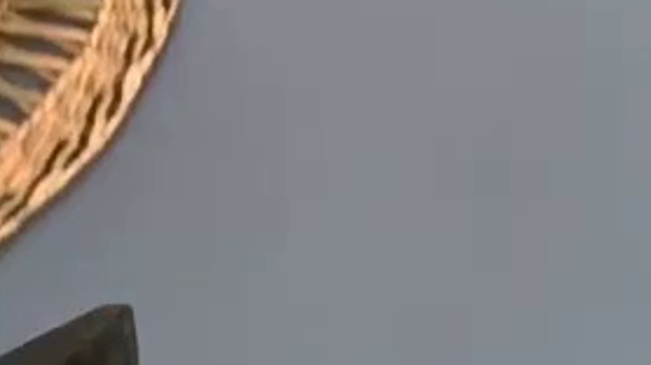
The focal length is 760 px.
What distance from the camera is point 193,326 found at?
0.23 meters

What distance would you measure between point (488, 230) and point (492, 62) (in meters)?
0.08

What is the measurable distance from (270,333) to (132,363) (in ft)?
0.40

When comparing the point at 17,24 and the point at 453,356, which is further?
the point at 17,24

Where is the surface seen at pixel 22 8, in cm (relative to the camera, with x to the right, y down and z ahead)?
(-11.9, -6.8, 29.9)

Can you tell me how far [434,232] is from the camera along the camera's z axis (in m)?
0.26

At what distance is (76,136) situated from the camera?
26.1 centimetres

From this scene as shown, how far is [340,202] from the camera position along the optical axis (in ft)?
0.85

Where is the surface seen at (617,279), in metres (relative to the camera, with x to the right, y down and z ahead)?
(0.097, 0.032, 0.250)

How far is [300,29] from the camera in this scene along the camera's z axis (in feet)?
1.00

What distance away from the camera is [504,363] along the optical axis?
231 millimetres

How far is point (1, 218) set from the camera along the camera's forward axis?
0.24m

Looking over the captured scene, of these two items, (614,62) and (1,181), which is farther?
(614,62)

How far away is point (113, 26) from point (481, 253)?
0.16 metres

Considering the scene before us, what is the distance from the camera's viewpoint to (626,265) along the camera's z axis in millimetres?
254

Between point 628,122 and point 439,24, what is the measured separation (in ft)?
0.28

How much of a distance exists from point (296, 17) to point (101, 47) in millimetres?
77

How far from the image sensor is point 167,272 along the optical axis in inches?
9.43

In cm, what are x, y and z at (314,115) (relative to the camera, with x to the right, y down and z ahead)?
(-0.4, -2.4, 28.0)

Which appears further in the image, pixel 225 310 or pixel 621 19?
pixel 621 19

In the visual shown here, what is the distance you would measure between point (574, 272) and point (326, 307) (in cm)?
8.4
